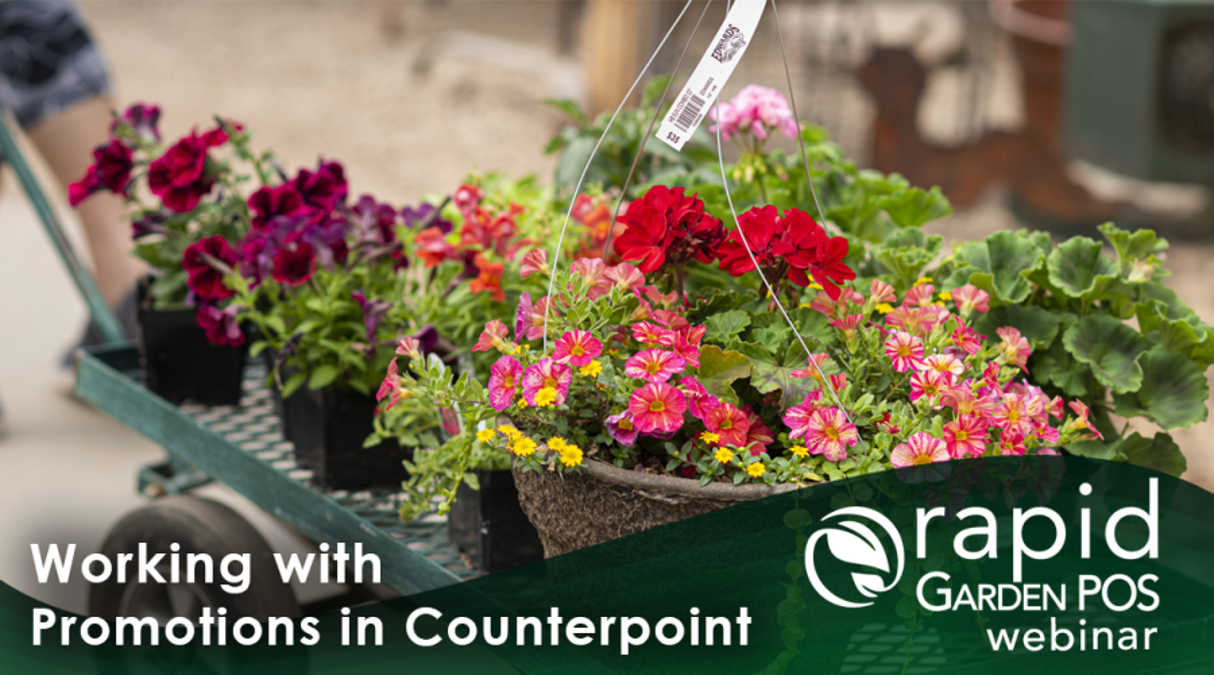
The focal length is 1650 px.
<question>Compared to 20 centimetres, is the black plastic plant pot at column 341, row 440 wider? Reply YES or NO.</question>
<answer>NO</answer>
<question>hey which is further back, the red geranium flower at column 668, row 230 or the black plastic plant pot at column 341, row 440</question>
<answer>the black plastic plant pot</answer>
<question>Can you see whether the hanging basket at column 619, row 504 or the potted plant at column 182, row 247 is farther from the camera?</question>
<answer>the potted plant</answer>
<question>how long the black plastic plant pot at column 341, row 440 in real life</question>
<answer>13 centimetres</answer>
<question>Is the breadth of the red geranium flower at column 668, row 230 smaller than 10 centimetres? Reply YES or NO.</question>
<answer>YES</answer>
